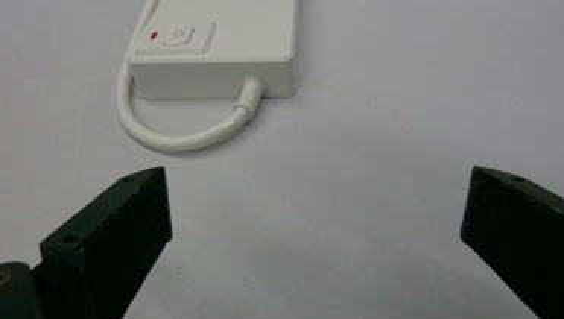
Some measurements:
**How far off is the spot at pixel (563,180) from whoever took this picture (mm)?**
136 mm

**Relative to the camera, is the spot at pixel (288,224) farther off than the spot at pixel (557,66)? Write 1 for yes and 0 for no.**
0

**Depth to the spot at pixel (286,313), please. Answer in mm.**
111 mm

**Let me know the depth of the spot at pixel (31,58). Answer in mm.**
216 mm

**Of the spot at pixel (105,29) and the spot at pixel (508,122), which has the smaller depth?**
The spot at pixel (508,122)

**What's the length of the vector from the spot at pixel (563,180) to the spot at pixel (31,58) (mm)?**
303 mm

